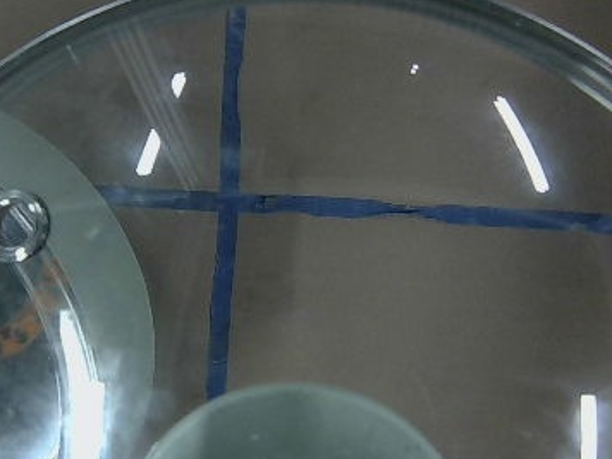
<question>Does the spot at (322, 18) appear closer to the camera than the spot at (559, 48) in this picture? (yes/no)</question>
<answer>no</answer>
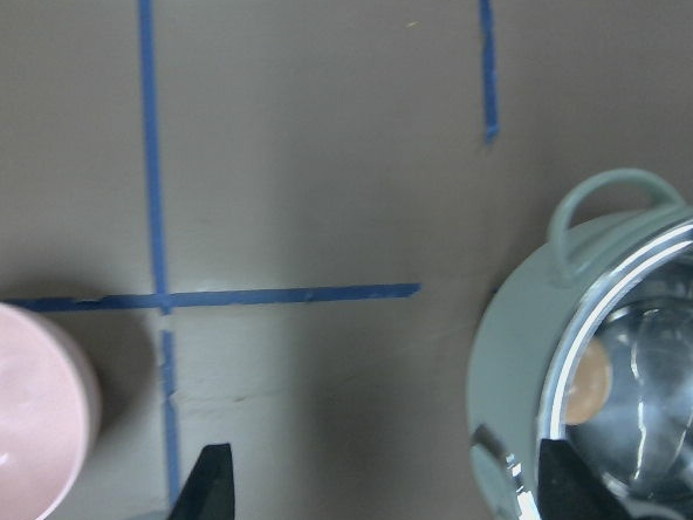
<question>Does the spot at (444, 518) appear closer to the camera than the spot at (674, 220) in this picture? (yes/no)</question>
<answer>no</answer>
